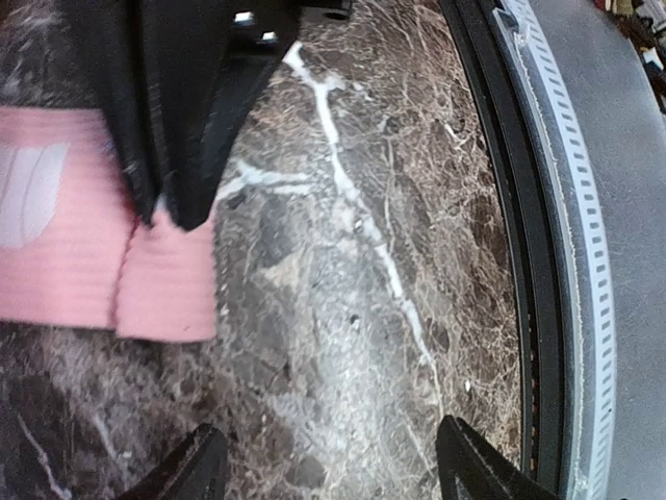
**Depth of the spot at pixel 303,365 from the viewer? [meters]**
0.13

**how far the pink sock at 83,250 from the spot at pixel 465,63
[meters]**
0.23

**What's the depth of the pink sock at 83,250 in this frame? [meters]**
0.10

